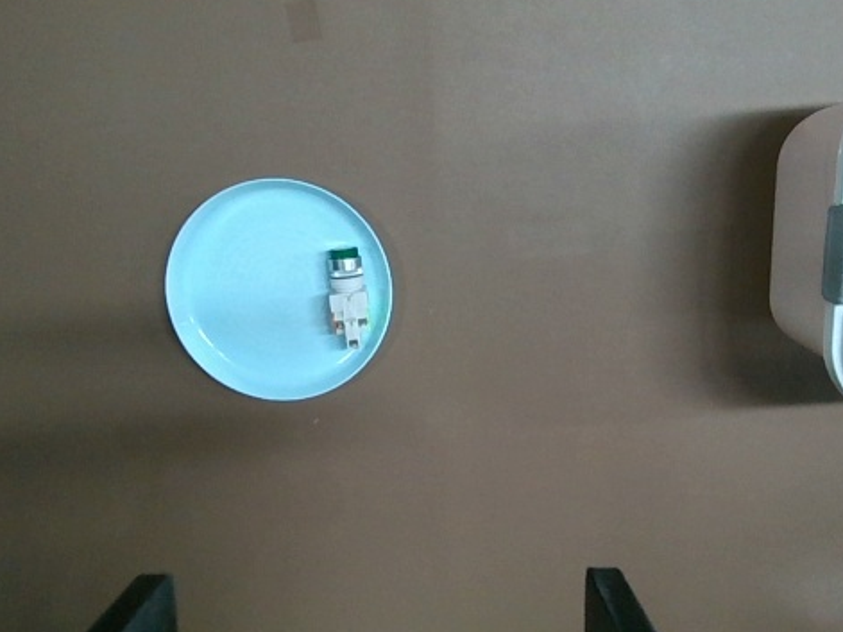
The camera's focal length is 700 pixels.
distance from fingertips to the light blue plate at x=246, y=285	44.9 cm
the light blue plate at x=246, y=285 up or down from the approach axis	up
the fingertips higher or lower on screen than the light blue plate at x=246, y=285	lower
